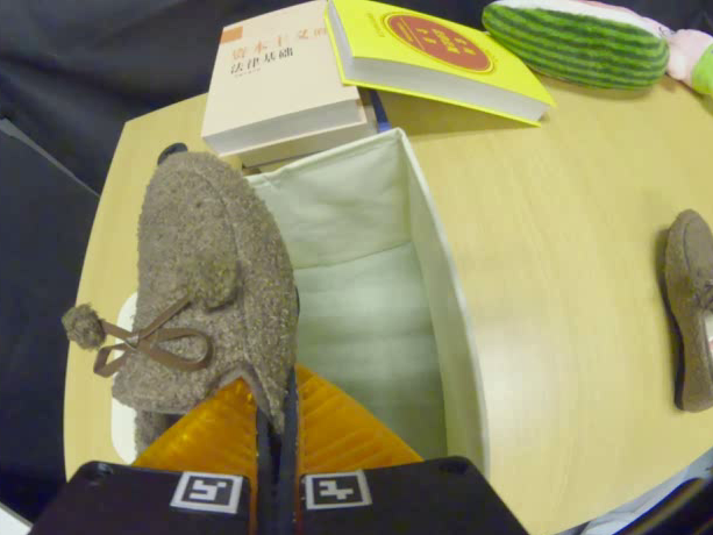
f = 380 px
camera depth of the surface at <107, 104> ... 0.550 m
deeper of the surface at <61, 269> and the surface at <250, 376> ... the surface at <61, 269>
excess range of the surface at <206, 45> relative to the surface at <166, 475> ... 0.424 m
range to the surface at <91, 12> ... 0.351 m
camera-to-surface at <27, 358> distance ... 0.594 m
the surface at <91, 12> distance from the surface at <61, 269> ... 0.675 m
